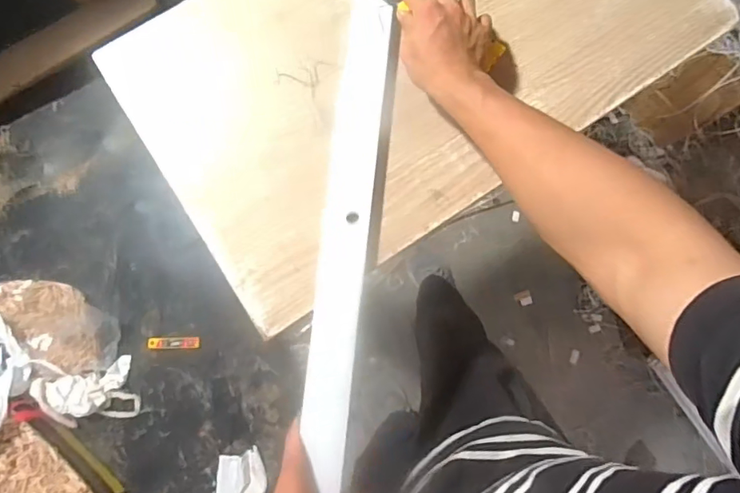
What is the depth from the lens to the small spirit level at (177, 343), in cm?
131.8
